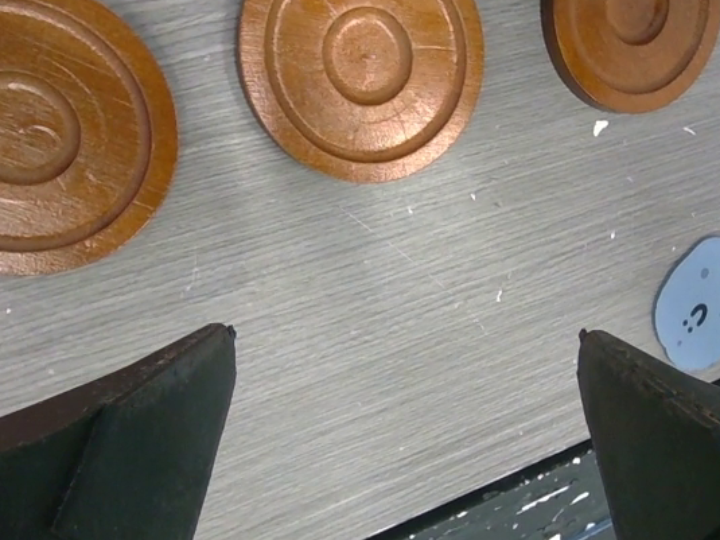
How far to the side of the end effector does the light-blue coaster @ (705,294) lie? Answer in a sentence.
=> It comes to 19.1 cm to the right.
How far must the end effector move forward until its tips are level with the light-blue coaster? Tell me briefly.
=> 14.2 cm from the fingertips.
